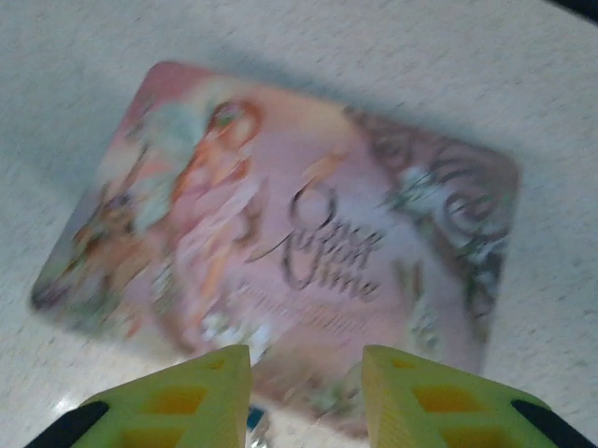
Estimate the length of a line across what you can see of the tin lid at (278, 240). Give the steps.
Physical span: about 24.0 cm
Endpoints: (95, 173), (491, 319)
Apparent span = sqrt((491 - 95)^2 + (319 - 173)^2) = 422 px
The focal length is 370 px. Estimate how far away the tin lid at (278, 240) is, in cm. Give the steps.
Depth = focal length * physical span / apparent span = 370 * 24.0 / 422 = 21.0 cm
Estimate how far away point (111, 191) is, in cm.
21.6
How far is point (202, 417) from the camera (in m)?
0.06
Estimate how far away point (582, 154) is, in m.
0.31
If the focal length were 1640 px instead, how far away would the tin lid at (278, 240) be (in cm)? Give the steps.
Depth = focal length * physical span / apparent span = 1640 * 24.0 / 422 = 93.3 cm
